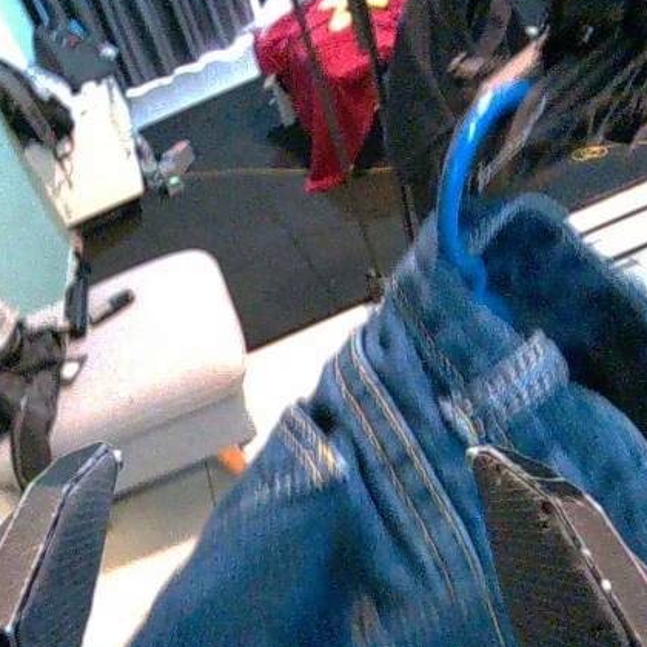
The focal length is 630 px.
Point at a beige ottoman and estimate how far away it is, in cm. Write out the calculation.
Location: (157, 395)
Endpoints: (58, 407), (241, 336)
Size in pixels = √((241 − 58)² + (407 − 336)²) = 196 px
Physical size ≈ 36.5 cm
Depth = focal length × physical size / size in pixels = 630 × 36.5 / 196 = 117.3 cm
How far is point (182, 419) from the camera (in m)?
1.163
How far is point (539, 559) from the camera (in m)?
0.089
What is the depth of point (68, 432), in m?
1.128
